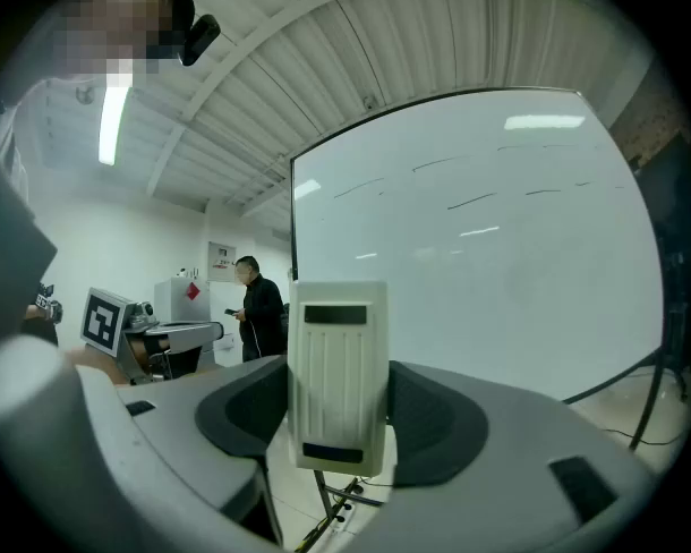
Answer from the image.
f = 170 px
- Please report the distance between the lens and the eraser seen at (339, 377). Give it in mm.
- 76mm from the camera.
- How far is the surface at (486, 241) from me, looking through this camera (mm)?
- Roughly 289mm.
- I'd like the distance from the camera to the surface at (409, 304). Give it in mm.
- The depth is 354mm.
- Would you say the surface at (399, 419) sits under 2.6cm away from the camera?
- no
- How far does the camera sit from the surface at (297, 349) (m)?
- Approximately 0.083m.
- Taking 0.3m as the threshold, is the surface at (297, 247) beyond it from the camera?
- yes
